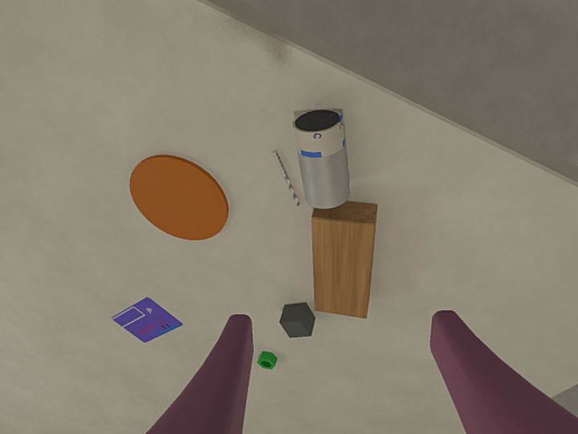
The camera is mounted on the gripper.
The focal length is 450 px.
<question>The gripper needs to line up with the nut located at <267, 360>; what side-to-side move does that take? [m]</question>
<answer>left: 0.043</answer>
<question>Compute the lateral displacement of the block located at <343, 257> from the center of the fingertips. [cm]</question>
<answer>right: 2.6</answer>
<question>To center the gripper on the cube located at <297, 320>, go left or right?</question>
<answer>left</answer>
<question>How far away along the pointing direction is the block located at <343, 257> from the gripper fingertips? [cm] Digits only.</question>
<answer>22.1</answer>
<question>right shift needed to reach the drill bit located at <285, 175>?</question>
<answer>no</answer>
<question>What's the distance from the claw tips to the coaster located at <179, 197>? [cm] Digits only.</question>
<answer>29.3</answer>
